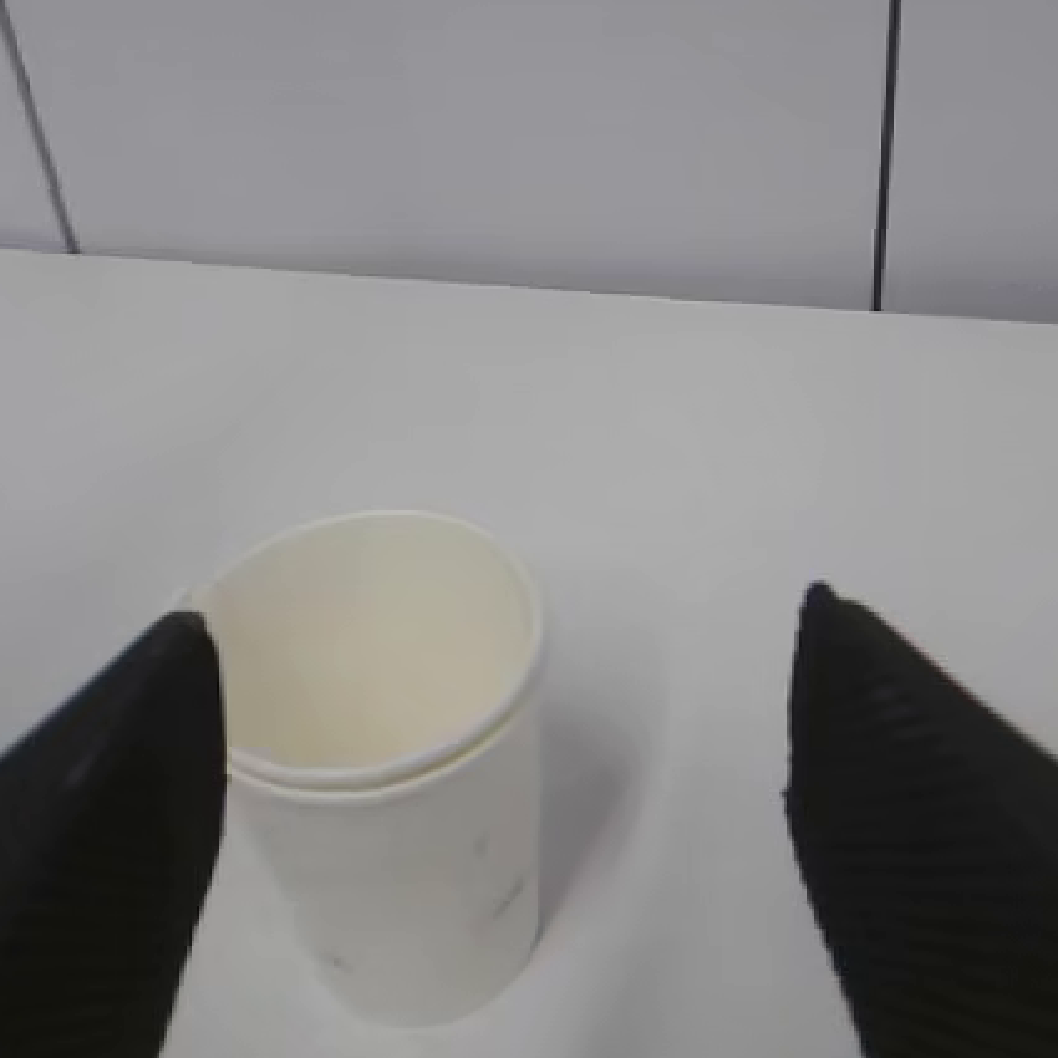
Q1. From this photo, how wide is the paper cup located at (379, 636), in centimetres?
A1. 5.2 cm or so.

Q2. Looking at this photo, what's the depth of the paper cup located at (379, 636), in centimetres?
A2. That's 26.5 cm.

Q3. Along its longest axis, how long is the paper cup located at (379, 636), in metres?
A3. My estimate is 0.105 m.

